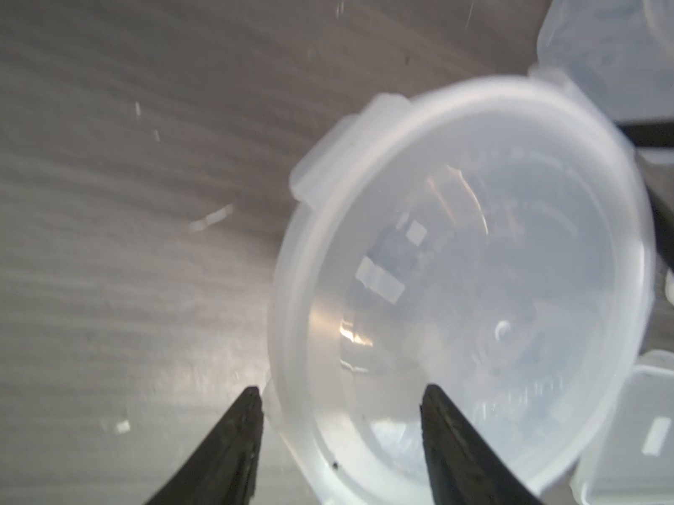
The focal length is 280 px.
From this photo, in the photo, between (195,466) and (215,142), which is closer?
(195,466)

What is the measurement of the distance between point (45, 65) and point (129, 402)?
6.01 inches

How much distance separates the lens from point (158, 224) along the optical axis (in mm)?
139

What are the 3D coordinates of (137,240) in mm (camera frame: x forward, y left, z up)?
(138, 98, 6)

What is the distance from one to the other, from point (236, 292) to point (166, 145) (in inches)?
3.04

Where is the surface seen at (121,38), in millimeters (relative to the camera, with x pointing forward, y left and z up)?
(122, 96, 89)

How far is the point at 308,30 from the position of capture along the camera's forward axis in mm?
142

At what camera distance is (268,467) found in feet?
0.590

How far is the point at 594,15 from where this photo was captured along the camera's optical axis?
0.147 meters

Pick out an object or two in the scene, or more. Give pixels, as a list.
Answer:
- round clear lunch box (471, 261)

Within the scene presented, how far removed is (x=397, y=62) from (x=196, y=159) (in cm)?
12.0

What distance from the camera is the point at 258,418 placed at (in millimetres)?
96

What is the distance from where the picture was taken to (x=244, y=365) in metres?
0.164

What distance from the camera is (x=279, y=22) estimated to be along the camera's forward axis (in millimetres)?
138

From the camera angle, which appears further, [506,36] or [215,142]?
[506,36]

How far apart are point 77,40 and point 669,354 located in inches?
19.27

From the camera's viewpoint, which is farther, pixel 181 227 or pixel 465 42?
pixel 465 42

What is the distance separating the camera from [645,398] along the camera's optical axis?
0.277 meters
